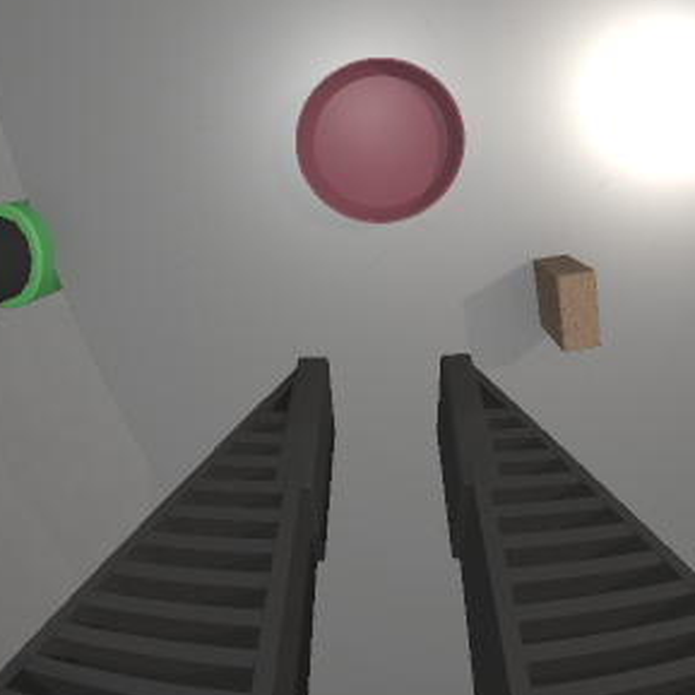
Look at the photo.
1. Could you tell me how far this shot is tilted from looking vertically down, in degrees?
19
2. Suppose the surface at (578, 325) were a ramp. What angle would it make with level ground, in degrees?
0
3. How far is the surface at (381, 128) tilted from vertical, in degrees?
90
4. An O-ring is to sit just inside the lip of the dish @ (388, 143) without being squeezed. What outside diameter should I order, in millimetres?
109
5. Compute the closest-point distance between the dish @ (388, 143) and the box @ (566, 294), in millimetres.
80
